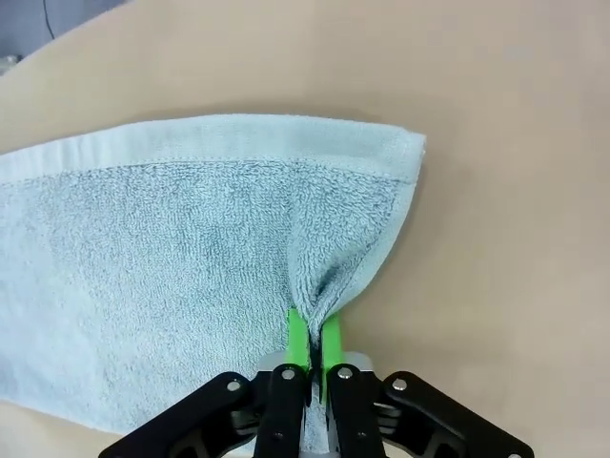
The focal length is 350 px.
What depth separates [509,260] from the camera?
140mm

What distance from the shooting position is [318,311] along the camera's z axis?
0.131 m

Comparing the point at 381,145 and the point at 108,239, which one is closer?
the point at 381,145

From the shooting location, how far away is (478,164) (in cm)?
13.0

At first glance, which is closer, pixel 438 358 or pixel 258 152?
pixel 258 152

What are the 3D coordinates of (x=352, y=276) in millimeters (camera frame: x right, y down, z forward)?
(17, 15, 130)

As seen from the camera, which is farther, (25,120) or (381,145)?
(25,120)

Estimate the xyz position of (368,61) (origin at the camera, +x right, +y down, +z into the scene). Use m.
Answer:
(0.024, -0.070, 0.124)

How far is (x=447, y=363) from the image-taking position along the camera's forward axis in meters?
0.158

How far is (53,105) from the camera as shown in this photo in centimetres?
14.2

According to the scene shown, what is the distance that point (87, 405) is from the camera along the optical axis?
0.179 metres

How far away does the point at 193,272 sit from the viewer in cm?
14.3

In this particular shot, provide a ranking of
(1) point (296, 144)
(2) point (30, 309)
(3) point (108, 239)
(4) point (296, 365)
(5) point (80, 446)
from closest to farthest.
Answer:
(4) point (296, 365) < (1) point (296, 144) < (3) point (108, 239) < (2) point (30, 309) < (5) point (80, 446)

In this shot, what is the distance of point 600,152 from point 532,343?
4.12 inches

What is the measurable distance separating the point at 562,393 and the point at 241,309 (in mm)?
201

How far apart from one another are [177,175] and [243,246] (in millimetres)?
40

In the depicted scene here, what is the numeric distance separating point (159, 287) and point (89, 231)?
46mm

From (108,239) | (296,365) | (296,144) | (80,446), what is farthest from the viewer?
(80,446)

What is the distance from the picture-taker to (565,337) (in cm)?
14.7

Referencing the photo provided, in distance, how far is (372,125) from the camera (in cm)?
11.8

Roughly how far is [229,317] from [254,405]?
59 millimetres

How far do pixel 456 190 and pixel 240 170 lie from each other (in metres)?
0.088

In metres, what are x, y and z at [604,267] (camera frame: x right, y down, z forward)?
(0.159, 0.016, 0.134)
